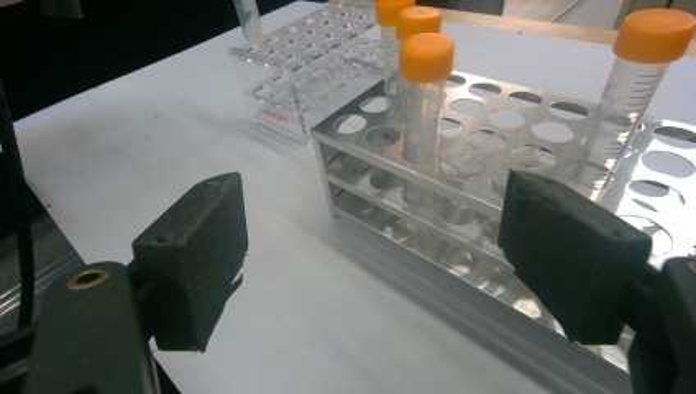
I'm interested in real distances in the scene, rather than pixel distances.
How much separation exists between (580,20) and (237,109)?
2498 mm

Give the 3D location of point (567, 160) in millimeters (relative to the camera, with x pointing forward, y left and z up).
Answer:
(159, -98, 16)

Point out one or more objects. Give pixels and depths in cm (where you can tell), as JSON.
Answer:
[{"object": "metal rack", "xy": [370, 151], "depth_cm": 18.4}, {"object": "clear rack", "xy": [302, 74]}]

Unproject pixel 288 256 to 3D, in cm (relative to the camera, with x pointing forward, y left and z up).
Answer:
(23.3, 3.9, -3.9)

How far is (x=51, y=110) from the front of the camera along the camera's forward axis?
0.435 m

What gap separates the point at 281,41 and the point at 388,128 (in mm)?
179

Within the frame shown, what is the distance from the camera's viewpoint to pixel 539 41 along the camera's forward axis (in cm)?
41.3

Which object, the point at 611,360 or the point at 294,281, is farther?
the point at 294,281

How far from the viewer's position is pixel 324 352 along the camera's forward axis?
18.7 centimetres

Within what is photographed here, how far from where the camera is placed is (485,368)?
173 mm

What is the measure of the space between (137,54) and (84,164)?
0.626 metres

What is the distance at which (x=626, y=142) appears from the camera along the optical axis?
0.153 meters

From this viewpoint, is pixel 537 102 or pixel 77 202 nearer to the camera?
pixel 537 102

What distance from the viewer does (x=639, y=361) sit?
0.214 ft

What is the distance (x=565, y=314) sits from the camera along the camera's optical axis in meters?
0.079

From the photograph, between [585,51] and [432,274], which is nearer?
[432,274]

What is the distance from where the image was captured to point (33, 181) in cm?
33.3

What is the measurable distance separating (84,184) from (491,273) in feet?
1.126
